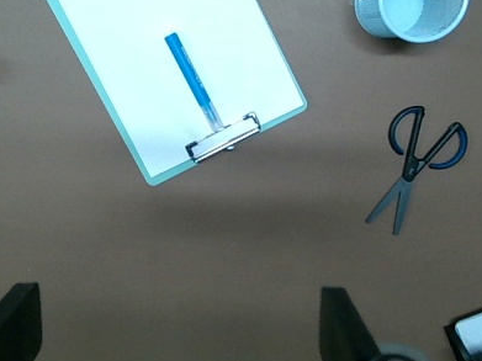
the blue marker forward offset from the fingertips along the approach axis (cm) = 42
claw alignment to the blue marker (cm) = left 3; up 10
